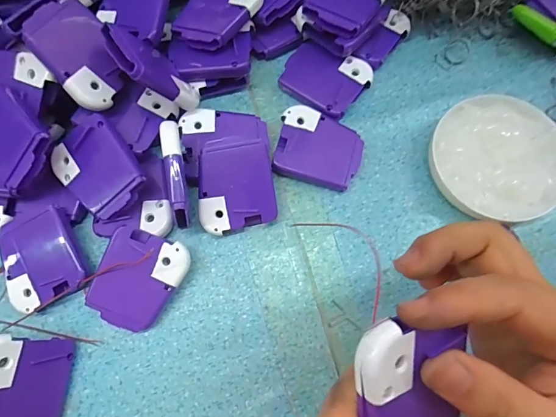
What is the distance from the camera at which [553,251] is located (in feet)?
0.815

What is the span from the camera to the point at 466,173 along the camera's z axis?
244mm

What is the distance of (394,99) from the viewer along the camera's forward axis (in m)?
0.283

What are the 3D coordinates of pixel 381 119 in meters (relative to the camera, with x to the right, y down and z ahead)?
(0.079, -0.068, 0.277)

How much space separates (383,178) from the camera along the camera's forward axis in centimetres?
26.5

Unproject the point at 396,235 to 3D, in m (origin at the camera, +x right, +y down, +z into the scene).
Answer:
(0.083, 0.019, 0.254)

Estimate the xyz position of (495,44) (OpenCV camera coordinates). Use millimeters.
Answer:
(178, -134, 297)

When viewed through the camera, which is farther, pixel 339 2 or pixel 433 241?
pixel 339 2

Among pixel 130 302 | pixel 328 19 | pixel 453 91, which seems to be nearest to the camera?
pixel 130 302

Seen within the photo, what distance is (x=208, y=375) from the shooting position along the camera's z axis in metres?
0.231

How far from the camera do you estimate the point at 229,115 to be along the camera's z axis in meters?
0.262

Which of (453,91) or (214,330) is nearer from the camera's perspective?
(214,330)

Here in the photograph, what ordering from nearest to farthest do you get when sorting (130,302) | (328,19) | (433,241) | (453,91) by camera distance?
(433,241)
(130,302)
(328,19)
(453,91)

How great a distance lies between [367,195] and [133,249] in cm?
16.4

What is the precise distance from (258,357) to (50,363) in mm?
125

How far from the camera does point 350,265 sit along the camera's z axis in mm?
248

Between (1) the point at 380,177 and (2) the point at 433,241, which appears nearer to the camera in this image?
(2) the point at 433,241

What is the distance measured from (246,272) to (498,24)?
0.285 metres

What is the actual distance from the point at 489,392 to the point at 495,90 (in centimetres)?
24.1

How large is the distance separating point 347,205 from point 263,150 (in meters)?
0.072

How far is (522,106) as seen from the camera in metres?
0.257

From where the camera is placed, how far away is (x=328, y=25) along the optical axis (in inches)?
10.18

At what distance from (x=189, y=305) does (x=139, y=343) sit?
0.039 meters
